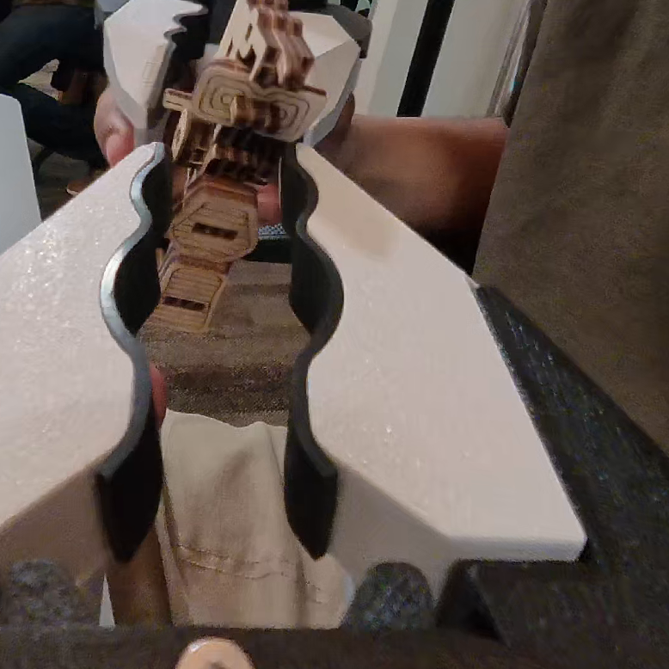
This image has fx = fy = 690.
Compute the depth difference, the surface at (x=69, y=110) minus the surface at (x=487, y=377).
Roughly 1741 millimeters farther from the camera.

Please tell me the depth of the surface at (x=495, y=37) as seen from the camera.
Roughly 2827 millimeters.

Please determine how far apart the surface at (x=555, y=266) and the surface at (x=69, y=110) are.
That's roughly 1886 millimeters.

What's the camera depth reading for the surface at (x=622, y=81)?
I'd estimate 242 millimeters.

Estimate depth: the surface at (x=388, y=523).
Depth: 72 millimeters.

